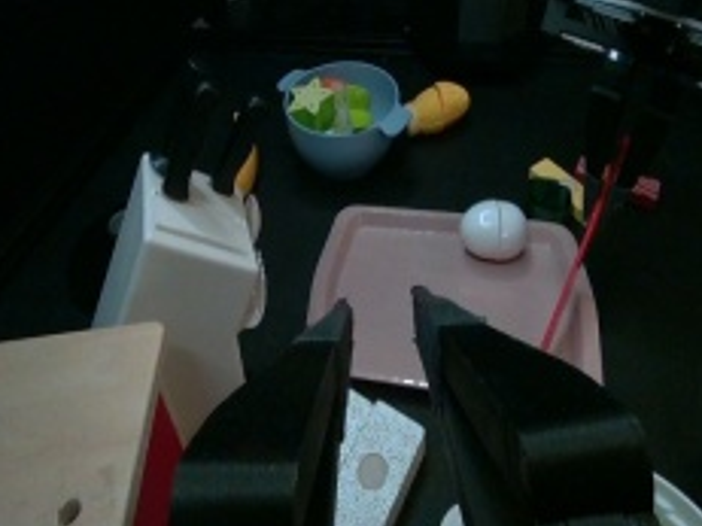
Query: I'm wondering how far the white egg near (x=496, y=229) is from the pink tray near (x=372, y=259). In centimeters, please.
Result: Around 11.2cm
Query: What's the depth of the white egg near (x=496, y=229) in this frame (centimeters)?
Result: Around 41.3cm
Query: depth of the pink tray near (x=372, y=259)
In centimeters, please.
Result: Around 43.7cm
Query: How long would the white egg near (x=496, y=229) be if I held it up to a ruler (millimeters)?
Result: Around 59mm
